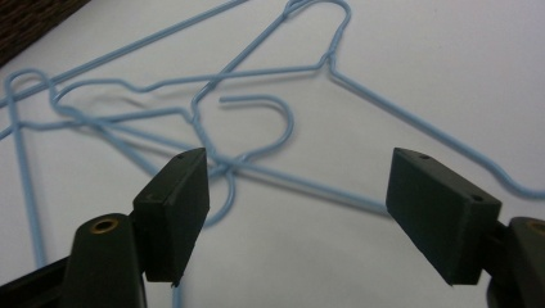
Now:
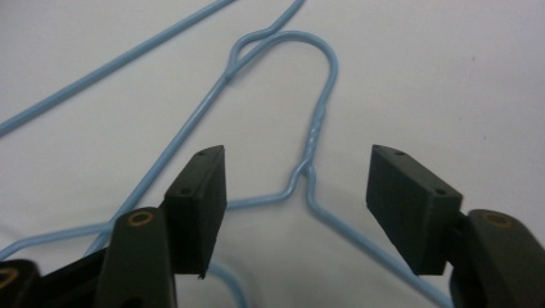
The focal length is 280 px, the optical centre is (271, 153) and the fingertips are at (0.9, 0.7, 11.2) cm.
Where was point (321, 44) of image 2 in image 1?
[342, 2]
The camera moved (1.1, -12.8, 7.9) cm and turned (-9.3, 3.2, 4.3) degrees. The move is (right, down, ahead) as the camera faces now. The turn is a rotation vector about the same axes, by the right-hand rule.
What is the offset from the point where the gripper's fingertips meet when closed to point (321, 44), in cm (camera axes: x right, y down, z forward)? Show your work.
In image 1: (342, 2)
Lens distortion: small
Without the rotation = (342, 2) rotated by (9.3, -3.2, -4.3) degrees = (318, -66)
Disparity in y = -66 - 44 = -110 px
Pixels from centre = -66 - 153 = -219 px
Depth = (focal length * move down - pixels from centre * move ahead) / disparity = (280 * (-12.8) - (-219) * 7.9) / (-110) = (-3584 - (-1730.1)) / (-110) = -1853.9 / (-110) = 16.9 cm
Right of the camera = (x - centre x) * depth / focal length = (321 - 271) * 16.9 / 280 = 3.0 cm
Down from the camera = (y - centre y) * depth / focal length = (44 - 153) * 16.9 / 280 = -6.6 cm
From the fingertips = (right, down, depth) - fingertips = (3.0, -6.6, 16.9) - (0.9, 0.7, 11.2) = (2.1, -7.3, 5.7) cm
Is that point where the fingertips would close? no
